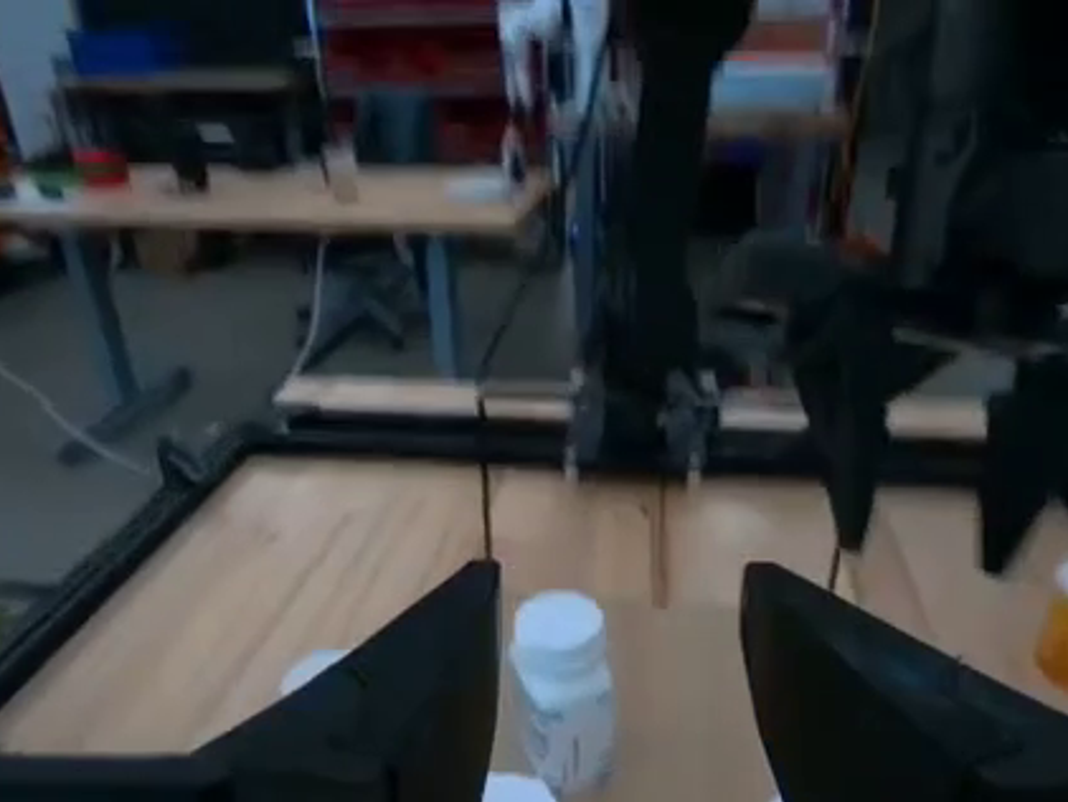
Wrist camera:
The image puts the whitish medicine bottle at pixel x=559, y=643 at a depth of 0.349 metres.
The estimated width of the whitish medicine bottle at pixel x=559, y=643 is 0.039 metres.
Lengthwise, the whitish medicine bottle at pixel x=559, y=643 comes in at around 0.091 metres.
